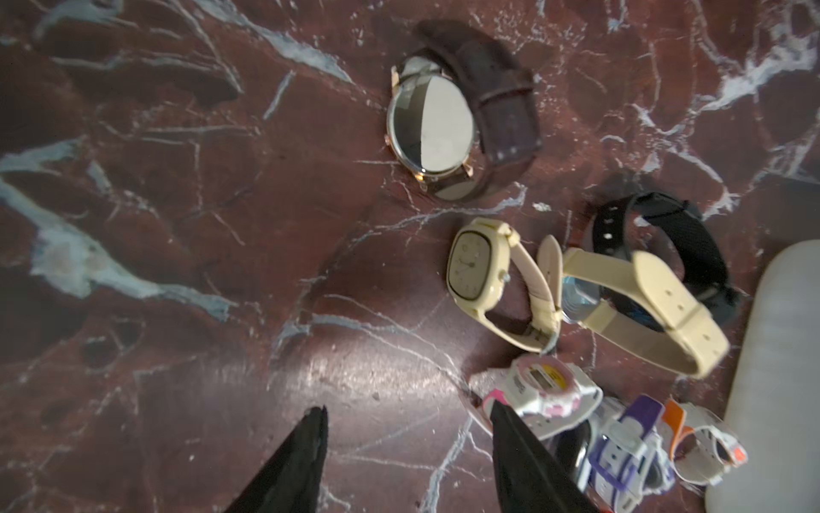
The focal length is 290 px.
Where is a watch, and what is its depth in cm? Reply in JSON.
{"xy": [485, 243], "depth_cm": 12.0}
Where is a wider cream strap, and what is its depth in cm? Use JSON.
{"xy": [687, 349], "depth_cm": 11.2}
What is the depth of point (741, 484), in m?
0.196
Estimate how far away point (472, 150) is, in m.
0.140
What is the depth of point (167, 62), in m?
0.105
